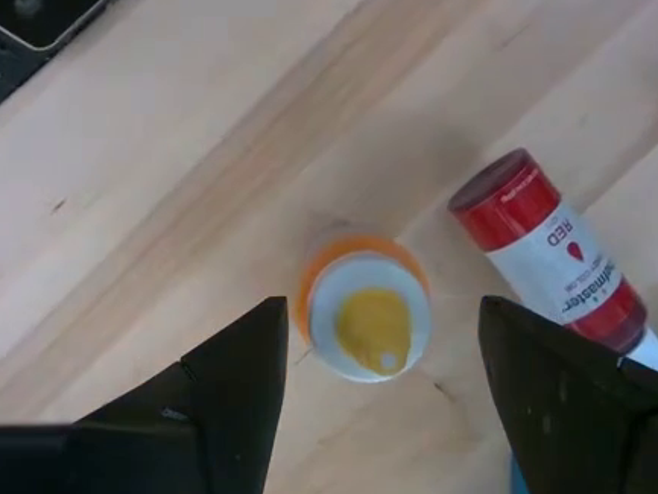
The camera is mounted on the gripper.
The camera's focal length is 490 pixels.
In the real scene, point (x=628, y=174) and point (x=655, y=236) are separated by 29 millimeters, point to point.
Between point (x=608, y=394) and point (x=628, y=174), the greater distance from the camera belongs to point (x=628, y=174).
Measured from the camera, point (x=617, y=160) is 199 millimeters away.
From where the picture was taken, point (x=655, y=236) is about 202 millimeters away.
